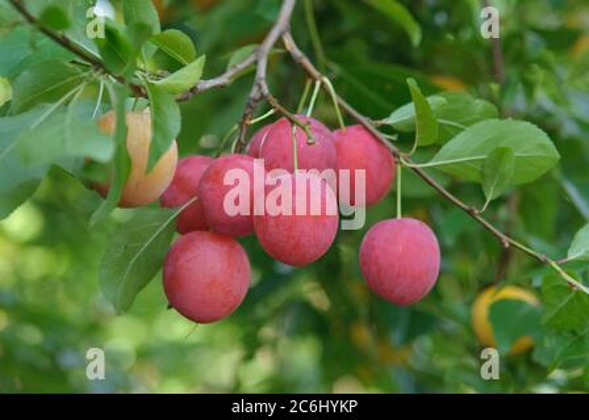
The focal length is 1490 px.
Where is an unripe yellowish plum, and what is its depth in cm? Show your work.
Position in the image: (138, 158)
Opposite edges: (129, 113), (149, 202)
Apparent span = sqrt((149 - 129)^2 + (202 - 113)^2) = 91 px
True span: about 3.4 cm
Distance from the camera = focal length * true span / apparent span = 1490 * 3.4 / 91 = 55.7 cm
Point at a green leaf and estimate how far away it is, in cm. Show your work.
Position in the image: (118, 154)
Opposite edges: (104, 218), (122, 85)
Apparent span = sqrt((122 - 104)^2 + (218 - 85)^2) = 134 px
True span: about 4.6 cm
Distance from the camera = focal length * true span / apparent span = 1490 * 4.6 / 134 = 51.1 cm
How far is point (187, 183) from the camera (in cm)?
59.9
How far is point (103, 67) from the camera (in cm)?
54.0
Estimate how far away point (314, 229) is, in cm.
55.7
